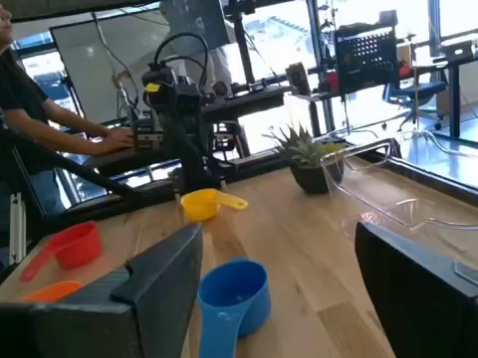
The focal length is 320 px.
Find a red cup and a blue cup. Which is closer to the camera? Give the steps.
Red cup: at (74, 244), depth ≈ 52.8 cm
Blue cup: at (233, 294), depth ≈ 36.6 cm
Comparison: 36.6 < 52.8
Closer to the camera: blue cup
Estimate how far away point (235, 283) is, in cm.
36.6
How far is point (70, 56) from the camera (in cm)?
307.9
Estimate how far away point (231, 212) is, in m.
0.608
